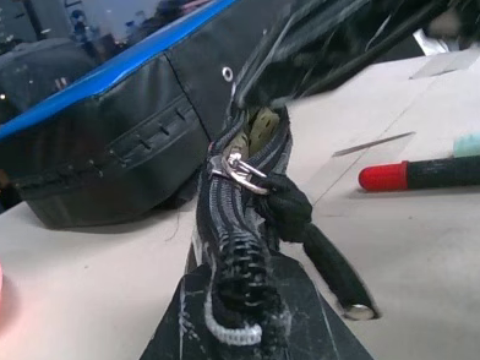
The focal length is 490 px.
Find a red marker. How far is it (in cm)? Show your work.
Position in the image: (467, 169)
Opposite edges: (470, 156), (472, 185)
Span in pixels = sqrt((472 - 470)^2 + (185 - 156)^2) = 29 px
True span ≈ 1.9 cm
Depth = focal length * true span / span in pixels = 490 * 1.9 / 29 = 32.1 cm
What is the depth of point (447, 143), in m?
0.366
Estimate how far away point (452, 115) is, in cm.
40.9
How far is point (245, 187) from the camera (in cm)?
10.7
